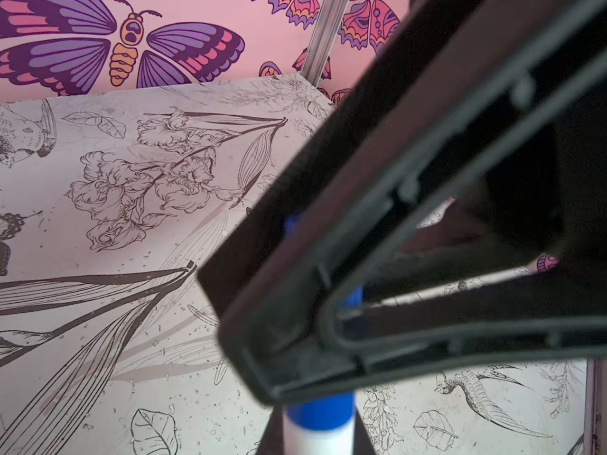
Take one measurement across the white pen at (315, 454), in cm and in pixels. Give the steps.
Actual size ≈ 1.3 cm
Opposite edges: (284, 454), (352, 454)
Apparent size = 352 − 284 = 68 px
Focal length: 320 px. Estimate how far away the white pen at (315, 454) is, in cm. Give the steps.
Depth = focal length × actual size / apparent size = 320 × 1.3 / 68 = 6.1 cm
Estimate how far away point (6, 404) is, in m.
0.21
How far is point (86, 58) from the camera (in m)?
0.40
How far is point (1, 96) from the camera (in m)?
0.36
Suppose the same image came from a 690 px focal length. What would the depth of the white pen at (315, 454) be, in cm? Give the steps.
Depth = focal length × actual size / apparent size = 690 × 1.3 / 68 = 13.2 cm
